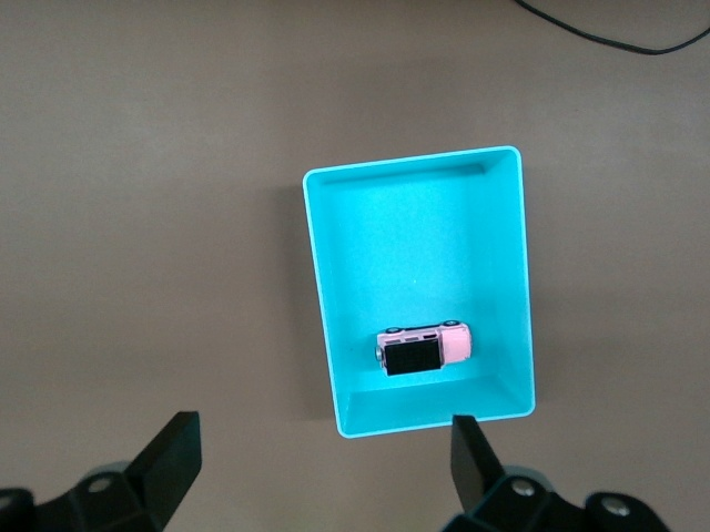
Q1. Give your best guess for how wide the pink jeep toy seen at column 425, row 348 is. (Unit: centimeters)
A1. Probably around 6 centimeters.

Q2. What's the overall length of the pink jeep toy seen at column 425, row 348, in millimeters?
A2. Around 126 millimeters long.

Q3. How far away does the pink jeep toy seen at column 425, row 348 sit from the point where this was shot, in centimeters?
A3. 55 centimeters.

